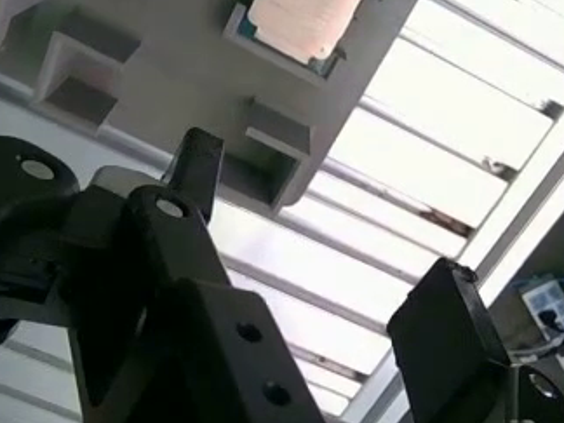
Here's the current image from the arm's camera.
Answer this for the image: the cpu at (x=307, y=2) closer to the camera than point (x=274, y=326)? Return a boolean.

false

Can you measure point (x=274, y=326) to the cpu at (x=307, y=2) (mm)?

253 mm

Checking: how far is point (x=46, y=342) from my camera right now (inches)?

17.0 in

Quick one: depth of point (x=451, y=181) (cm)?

37.8 cm

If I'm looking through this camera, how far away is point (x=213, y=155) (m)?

0.141 m

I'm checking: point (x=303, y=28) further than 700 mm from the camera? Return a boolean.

false

